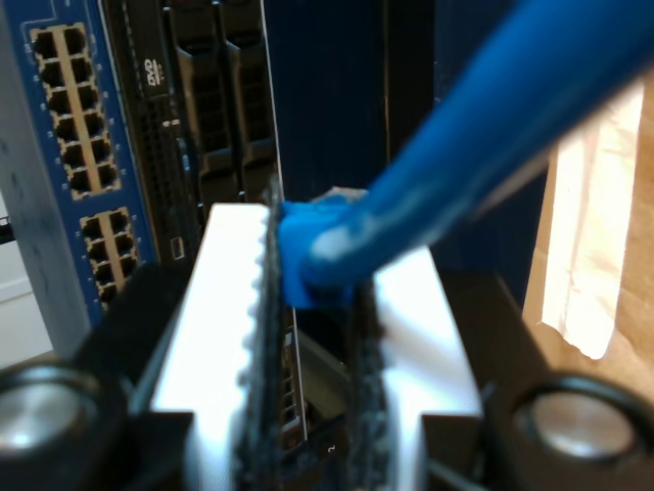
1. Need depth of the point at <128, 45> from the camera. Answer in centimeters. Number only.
29.3
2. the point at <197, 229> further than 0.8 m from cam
no
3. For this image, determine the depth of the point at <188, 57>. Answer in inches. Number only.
12.1
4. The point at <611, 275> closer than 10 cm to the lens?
no
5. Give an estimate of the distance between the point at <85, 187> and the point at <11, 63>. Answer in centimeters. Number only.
6.3
